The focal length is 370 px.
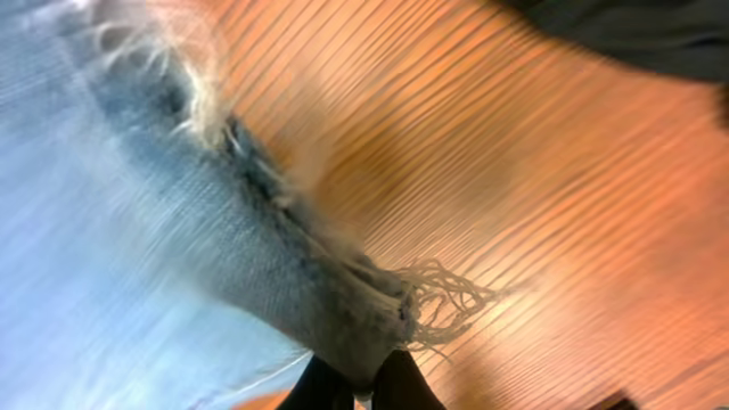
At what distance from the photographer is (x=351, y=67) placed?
0.29m

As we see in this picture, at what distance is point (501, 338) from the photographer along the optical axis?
1.104 feet

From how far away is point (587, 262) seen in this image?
12.40 inches

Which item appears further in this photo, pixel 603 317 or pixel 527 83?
pixel 603 317

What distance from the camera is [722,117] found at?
0.28m

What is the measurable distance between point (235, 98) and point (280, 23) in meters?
0.07

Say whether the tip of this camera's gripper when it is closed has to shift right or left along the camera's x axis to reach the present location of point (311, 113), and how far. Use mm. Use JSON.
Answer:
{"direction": "left", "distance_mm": 40}

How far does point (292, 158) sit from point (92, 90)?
169mm

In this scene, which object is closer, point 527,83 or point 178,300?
point 527,83

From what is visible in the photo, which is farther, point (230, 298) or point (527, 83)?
point (230, 298)

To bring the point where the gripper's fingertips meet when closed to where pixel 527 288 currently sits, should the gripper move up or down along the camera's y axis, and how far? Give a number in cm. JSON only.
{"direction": "down", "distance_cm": 4.0}

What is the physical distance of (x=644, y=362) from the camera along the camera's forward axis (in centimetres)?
33.3

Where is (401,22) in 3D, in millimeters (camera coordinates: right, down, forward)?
(31, -139, 282)

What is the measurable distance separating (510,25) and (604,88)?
0.287 ft

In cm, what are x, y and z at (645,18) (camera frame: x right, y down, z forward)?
(19.1, -12.5, 24.7)

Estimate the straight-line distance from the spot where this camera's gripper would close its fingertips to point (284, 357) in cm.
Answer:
27.0

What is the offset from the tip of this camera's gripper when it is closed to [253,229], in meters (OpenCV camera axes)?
(-0.090, -0.013, 0.214)

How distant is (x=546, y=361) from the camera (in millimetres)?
339

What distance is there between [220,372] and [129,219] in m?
0.16

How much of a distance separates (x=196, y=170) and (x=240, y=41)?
10.9cm

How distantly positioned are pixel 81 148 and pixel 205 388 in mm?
243

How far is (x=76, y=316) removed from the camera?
1.124 feet

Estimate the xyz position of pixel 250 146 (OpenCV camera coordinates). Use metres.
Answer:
(-0.092, -0.047, 0.306)

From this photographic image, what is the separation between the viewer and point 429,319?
0.33 m

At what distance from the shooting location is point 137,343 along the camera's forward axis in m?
0.34
